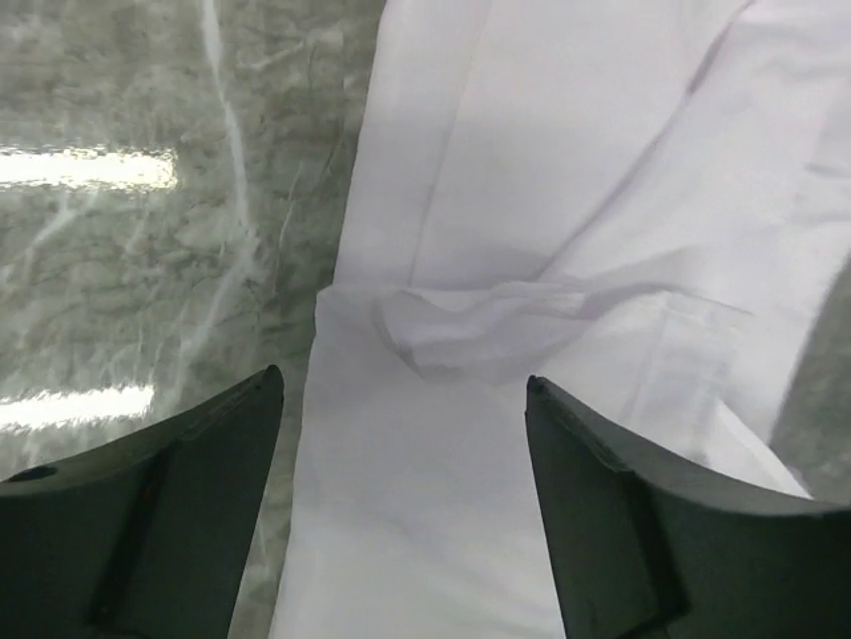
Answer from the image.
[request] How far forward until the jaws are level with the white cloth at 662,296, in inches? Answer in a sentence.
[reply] The forward offset of the white cloth at 662,296 from the gripper's fingertips along the gripper's pointing direction is 2.9 in.
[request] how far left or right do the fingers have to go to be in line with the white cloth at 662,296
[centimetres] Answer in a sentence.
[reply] For the fingers to line up with the white cloth at 662,296, the hand should shift 10.9 cm right.
